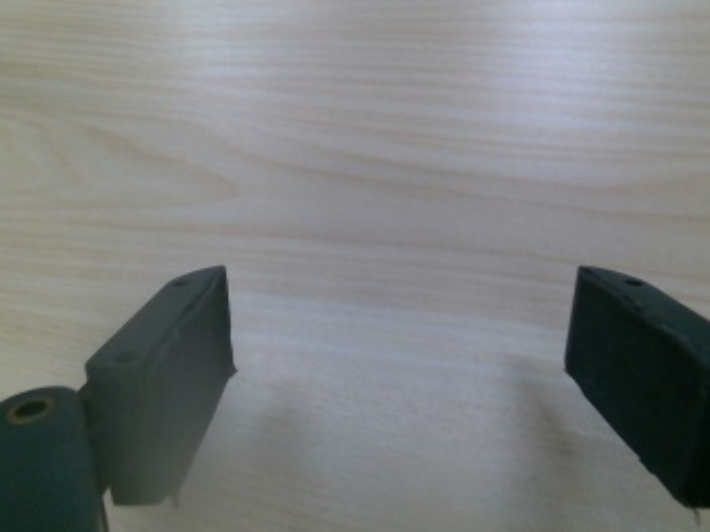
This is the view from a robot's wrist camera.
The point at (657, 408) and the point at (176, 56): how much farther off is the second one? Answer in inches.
Around 4.8 in deeper.
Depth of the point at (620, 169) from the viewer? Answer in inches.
It's 6.0 in away.
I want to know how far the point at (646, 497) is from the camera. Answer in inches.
The point at (646, 497) sits about 4.3 in away.
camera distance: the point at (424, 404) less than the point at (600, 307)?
no
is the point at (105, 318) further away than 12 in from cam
no
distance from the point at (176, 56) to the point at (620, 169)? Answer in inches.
6.7 in
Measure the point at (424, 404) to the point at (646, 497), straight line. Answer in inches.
Close to 2.1 in.
